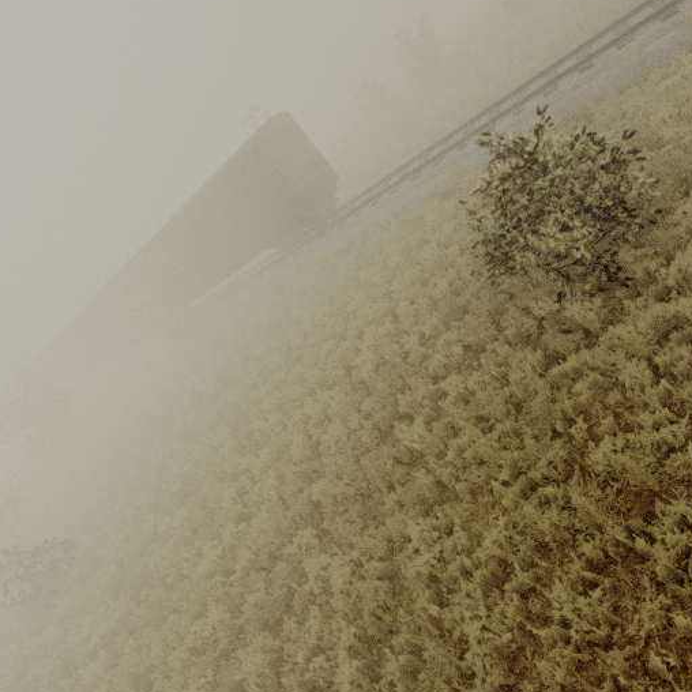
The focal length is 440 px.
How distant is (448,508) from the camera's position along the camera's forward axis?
603cm

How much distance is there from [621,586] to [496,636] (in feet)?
4.52

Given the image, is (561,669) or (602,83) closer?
(561,669)

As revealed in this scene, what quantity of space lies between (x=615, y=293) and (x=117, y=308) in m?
29.2

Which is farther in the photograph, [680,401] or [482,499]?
[482,499]

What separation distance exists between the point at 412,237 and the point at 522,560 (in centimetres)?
1024

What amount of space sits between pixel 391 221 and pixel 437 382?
858cm

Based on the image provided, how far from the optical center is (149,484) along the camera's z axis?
14002mm

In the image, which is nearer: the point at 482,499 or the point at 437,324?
the point at 482,499

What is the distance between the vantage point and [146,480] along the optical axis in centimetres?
1543

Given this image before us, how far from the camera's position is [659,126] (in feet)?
28.3

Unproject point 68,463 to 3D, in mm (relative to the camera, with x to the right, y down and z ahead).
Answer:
(-15295, 6520, 24463)

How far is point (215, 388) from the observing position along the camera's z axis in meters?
16.7

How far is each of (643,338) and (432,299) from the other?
17.3 feet

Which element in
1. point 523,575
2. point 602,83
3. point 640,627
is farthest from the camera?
point 602,83

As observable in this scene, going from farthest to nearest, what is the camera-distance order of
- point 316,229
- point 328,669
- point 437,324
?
1. point 316,229
2. point 437,324
3. point 328,669

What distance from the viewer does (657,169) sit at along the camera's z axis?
322 inches

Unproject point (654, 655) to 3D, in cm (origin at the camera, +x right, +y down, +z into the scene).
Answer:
(269, 270, 369)

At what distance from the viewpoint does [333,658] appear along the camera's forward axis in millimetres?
5958

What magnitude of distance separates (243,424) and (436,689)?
9.04 meters

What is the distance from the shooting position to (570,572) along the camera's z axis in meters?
4.85

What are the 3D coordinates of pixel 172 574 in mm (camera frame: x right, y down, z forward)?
(-3954, 5206, 10004)

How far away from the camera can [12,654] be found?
41.1 ft
